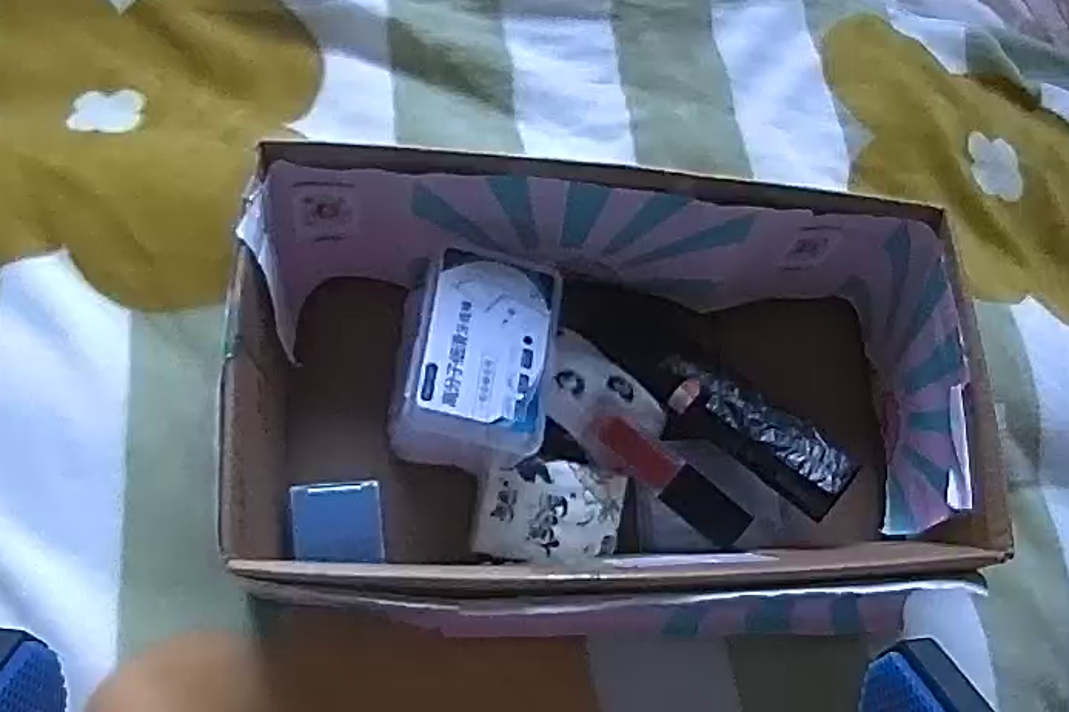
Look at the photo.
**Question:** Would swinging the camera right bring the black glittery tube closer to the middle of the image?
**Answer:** yes

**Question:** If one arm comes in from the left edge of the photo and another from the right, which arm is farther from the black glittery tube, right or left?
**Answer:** left

